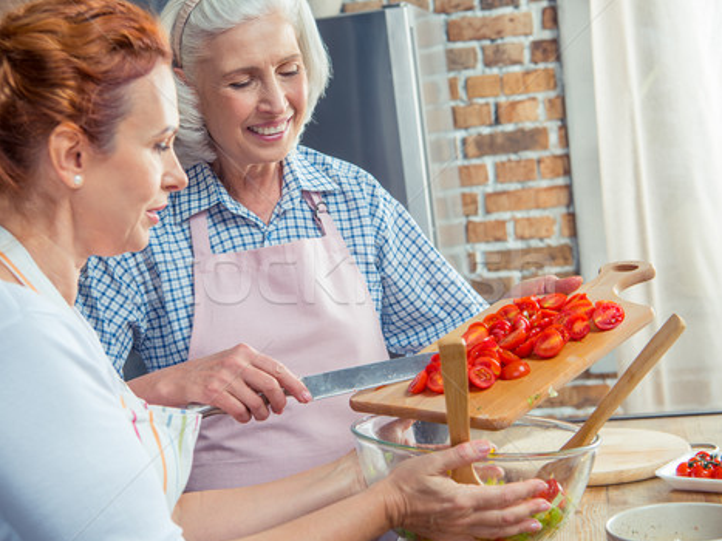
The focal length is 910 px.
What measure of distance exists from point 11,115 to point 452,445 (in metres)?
0.43

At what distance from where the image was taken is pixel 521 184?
7.16 ft

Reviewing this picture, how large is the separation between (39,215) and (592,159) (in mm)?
1674

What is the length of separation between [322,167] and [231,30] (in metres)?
0.24

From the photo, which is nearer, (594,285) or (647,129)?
(594,285)

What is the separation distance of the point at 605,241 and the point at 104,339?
55.6 inches

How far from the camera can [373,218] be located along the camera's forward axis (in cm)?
123

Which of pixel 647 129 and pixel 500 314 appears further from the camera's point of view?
pixel 647 129

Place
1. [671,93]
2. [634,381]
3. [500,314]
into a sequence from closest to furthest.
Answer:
[634,381], [500,314], [671,93]

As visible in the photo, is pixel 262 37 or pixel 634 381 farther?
pixel 262 37

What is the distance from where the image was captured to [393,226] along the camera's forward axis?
1.25m

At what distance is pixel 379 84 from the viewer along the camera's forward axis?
5.96 feet

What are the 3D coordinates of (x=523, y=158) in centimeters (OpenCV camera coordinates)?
(39, -27, 217)

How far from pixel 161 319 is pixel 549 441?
533 mm

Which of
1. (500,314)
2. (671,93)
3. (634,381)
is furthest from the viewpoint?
(671,93)

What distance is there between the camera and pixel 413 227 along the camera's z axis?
1.26 meters

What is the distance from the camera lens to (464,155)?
2.17 m

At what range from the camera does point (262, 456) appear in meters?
1.12

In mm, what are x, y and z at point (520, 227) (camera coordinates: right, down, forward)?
(385, -103, 2211)

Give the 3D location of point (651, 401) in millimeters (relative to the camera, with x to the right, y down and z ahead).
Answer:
(725, 326, 2288)

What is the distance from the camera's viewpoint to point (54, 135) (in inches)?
27.3

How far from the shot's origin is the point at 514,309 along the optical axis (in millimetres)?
1036

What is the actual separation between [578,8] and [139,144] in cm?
159
